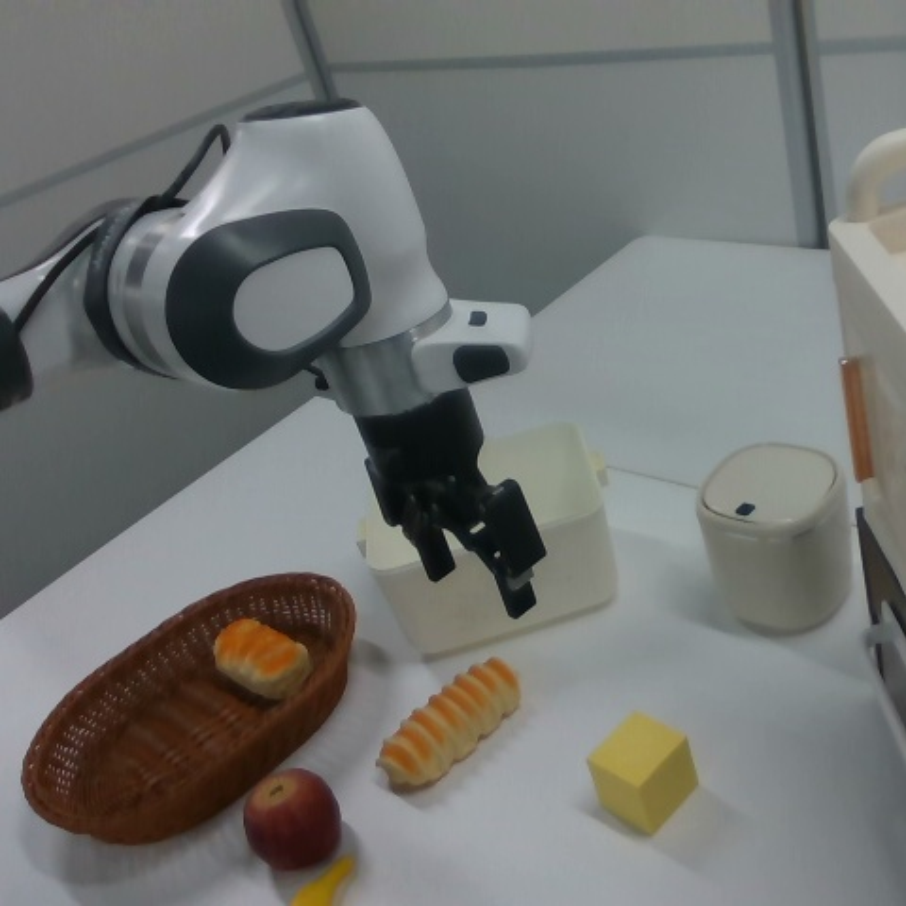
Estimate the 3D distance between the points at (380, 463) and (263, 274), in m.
0.175
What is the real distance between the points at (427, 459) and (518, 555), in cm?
8.6
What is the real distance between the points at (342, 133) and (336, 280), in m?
0.081
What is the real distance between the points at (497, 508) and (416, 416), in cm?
7.6
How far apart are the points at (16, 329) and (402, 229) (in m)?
0.216
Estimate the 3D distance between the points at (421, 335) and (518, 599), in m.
0.193
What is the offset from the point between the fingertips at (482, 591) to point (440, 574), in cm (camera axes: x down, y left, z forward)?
-0.9, 3.3, 2.7
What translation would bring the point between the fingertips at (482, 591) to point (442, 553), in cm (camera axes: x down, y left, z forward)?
-2.5, 3.2, 2.5
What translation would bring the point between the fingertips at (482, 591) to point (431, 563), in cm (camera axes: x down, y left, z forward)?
-1.8, 3.9, 1.9
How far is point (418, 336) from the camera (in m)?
0.679
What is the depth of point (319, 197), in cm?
62.2
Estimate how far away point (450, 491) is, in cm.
74.0
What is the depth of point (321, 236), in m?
0.610
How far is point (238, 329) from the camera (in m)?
0.586
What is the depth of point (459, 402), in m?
0.721
